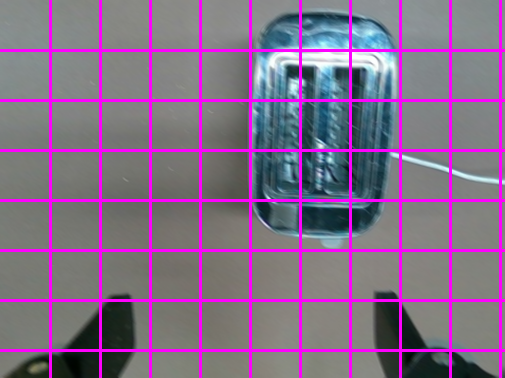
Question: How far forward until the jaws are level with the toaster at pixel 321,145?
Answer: about 286 millimeters

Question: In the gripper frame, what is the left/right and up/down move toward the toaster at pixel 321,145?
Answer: right by 57 millimeters / up by 34 millimeters

